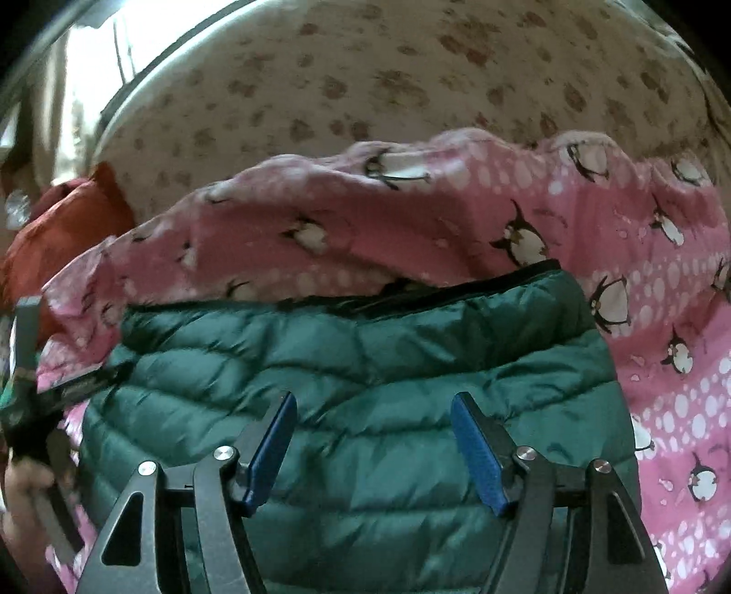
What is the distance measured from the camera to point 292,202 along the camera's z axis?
0.227 metres

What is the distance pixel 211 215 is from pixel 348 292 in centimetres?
18.0

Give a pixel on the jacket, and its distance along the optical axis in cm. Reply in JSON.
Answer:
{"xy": [366, 366], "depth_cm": 17.4}

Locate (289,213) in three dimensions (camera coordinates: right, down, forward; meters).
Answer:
(-0.072, -0.101, 0.239)

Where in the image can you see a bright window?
[92,50]

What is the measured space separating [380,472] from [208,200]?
30.5 cm

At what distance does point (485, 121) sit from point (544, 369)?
0.227m

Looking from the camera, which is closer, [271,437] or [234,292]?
[271,437]

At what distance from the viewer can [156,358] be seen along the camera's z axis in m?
0.171

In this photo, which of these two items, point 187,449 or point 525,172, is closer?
point 187,449

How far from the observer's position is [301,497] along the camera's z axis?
11.8 cm

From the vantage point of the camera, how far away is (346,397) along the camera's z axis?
0.506 ft

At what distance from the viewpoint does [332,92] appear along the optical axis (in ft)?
0.696

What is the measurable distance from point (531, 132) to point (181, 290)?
1.459 feet

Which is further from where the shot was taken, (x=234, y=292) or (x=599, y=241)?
(x=234, y=292)

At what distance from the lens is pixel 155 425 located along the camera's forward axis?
0.131 meters

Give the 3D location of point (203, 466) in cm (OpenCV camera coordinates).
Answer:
(-4.7, 4.1, 6.3)

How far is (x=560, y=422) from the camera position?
4.30 inches

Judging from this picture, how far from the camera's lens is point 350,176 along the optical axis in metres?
0.200
